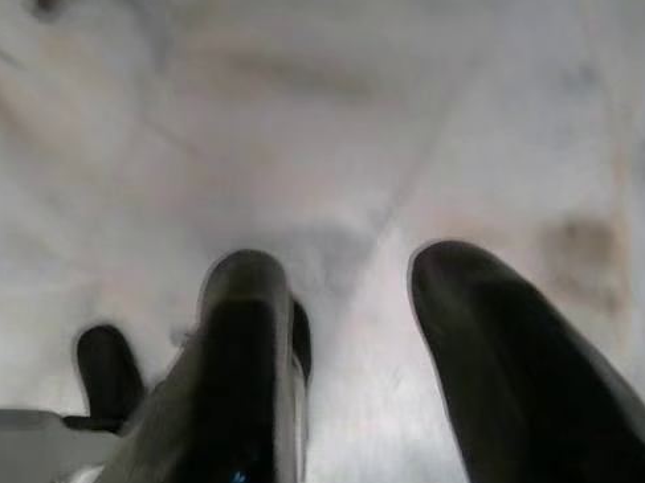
* **the spot at pixel (533, 199) camera range:** 0.636 meters
* **camera depth of the spot at pixel (224, 158):** 0.637 meters
* **the spot at pixel (21, 232) camera depth:** 0.643 meters
